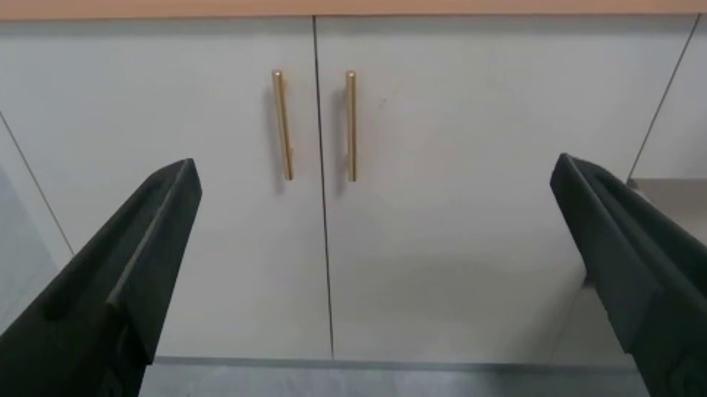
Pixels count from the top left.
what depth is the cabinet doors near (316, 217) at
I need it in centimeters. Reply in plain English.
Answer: The estimated depth of the cabinet doors near (316, 217) from the camera is 61.8 cm.
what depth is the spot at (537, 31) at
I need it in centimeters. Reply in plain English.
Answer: The estimated depth of the spot at (537, 31) from the camera is 45.4 cm.
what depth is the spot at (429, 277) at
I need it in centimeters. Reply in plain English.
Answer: The estimated depth of the spot at (429, 277) from the camera is 69.7 cm.
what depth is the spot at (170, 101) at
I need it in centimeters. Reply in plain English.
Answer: The estimated depth of the spot at (170, 101) from the camera is 50.4 cm.
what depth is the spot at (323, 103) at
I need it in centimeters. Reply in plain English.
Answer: The estimated depth of the spot at (323, 103) from the camera is 50.7 cm.
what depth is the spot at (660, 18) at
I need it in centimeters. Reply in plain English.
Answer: The estimated depth of the spot at (660, 18) from the camera is 44.7 cm.
